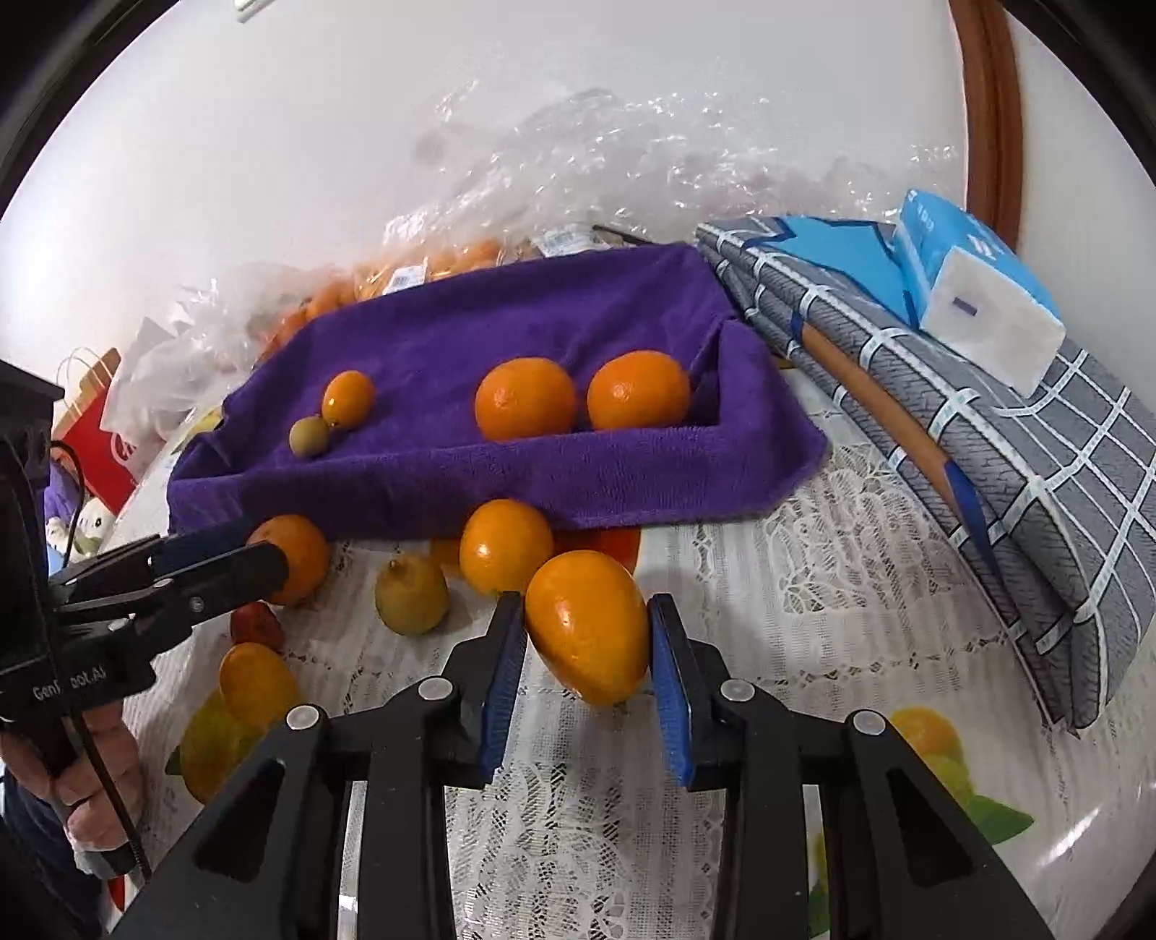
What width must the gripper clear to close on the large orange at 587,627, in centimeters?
2.9 centimeters
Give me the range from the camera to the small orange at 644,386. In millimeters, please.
156 millimeters
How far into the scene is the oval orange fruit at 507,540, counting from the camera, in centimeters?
13.6 centimeters
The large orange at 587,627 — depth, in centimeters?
9.9 centimeters
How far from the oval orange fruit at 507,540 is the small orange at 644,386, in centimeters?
7.2 centimeters
